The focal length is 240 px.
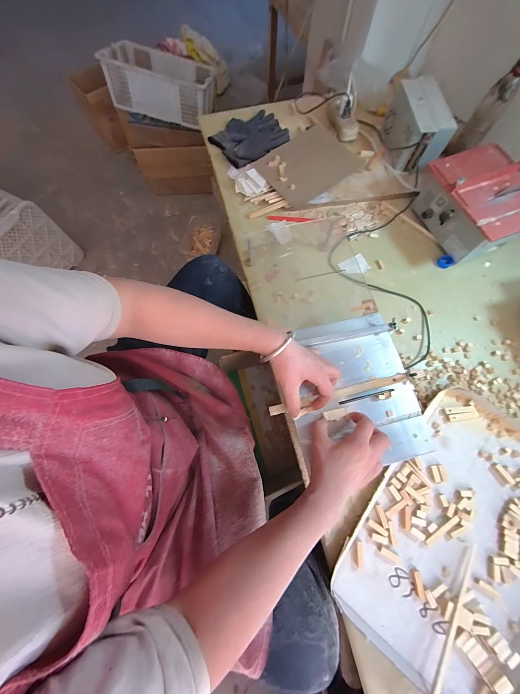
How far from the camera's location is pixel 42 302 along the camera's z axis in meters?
0.22

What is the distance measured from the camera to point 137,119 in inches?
40.38

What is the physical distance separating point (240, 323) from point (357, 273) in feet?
1.34

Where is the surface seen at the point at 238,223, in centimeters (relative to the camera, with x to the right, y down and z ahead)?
(-5.7, -33.3, 64.3)

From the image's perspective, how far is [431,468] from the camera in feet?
1.52

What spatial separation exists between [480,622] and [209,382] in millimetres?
612

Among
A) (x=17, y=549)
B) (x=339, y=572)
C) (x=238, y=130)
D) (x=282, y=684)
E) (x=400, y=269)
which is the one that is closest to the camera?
(x=17, y=549)

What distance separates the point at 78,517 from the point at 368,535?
463mm

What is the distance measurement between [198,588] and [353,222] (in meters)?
0.78

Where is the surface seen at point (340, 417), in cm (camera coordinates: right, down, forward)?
(13.7, 12.1, 40.8)

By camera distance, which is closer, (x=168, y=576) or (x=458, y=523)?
(x=168, y=576)

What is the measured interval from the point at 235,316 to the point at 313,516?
0.923ft

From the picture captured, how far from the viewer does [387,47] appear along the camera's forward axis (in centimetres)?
74.8

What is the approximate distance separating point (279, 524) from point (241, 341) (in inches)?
9.59

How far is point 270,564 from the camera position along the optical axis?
272 mm

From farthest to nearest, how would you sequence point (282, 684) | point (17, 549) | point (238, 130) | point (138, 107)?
point (138, 107), point (238, 130), point (282, 684), point (17, 549)

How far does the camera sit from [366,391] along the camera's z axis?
435mm

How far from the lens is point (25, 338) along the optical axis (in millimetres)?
208

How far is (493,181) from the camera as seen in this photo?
533 mm

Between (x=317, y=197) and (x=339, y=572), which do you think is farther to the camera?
(x=317, y=197)

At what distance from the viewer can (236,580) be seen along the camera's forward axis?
0.880ft

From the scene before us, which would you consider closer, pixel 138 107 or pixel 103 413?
pixel 103 413

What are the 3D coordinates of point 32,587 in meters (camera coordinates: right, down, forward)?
(-0.158, 0.166, 0.165)
